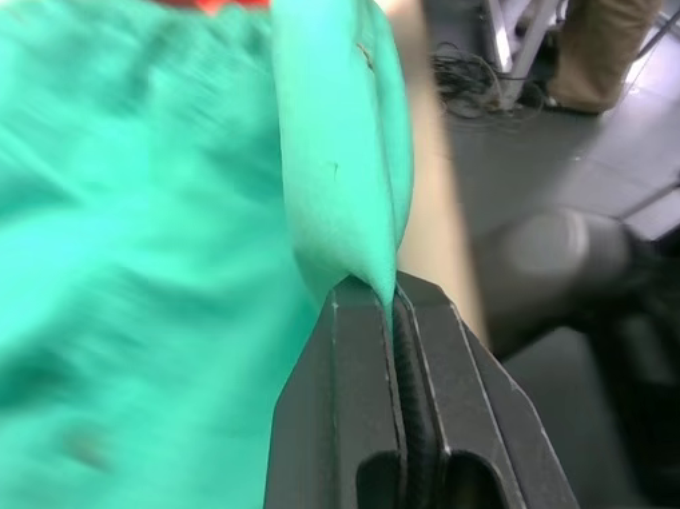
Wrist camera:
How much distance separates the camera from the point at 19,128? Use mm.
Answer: 226
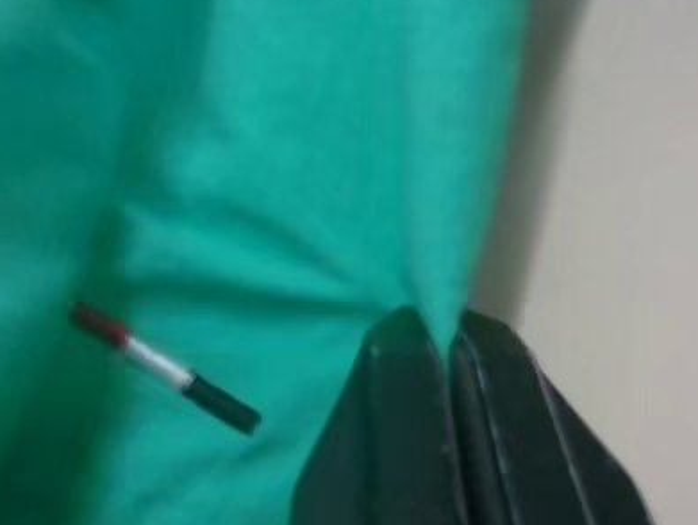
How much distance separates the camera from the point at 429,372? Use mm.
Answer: 74
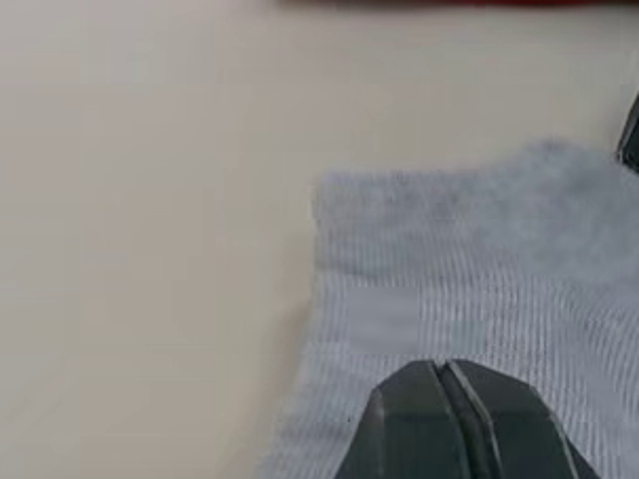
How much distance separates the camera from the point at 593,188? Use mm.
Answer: 168
